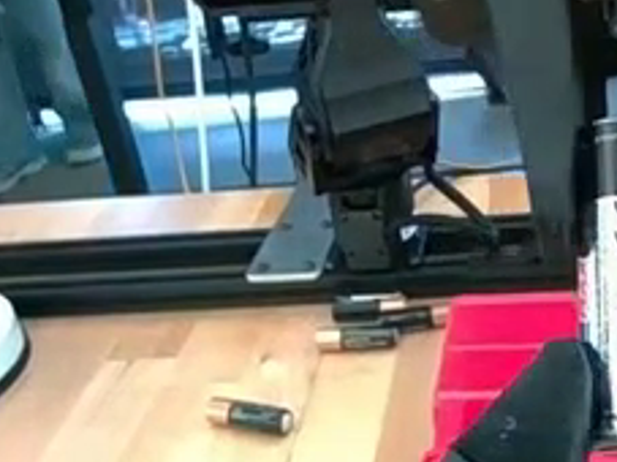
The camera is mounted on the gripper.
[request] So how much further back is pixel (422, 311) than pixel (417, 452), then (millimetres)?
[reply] 94 millimeters
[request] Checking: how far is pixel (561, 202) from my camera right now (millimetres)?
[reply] 114 millimeters
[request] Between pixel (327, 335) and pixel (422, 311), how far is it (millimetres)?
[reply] 61 millimeters
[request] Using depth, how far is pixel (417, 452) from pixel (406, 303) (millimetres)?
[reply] 134 millimeters
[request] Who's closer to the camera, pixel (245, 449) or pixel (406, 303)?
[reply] pixel (245, 449)
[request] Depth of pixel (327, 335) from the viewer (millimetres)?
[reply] 561 millimeters
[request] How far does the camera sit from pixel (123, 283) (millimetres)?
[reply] 655 millimeters
